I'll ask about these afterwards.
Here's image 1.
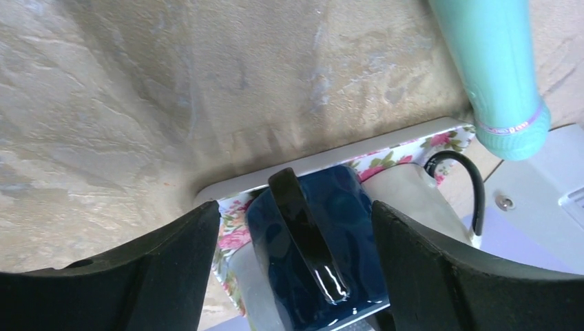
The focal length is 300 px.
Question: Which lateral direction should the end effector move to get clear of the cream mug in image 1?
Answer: Left

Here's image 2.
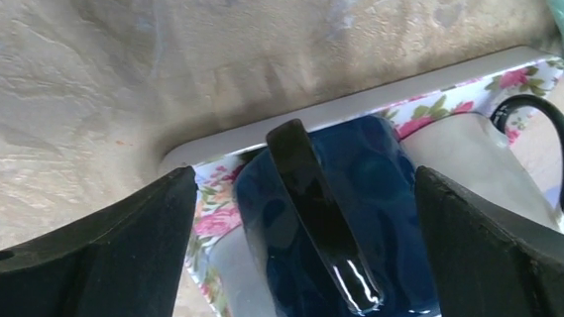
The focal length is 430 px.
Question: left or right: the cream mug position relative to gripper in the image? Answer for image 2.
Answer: Right

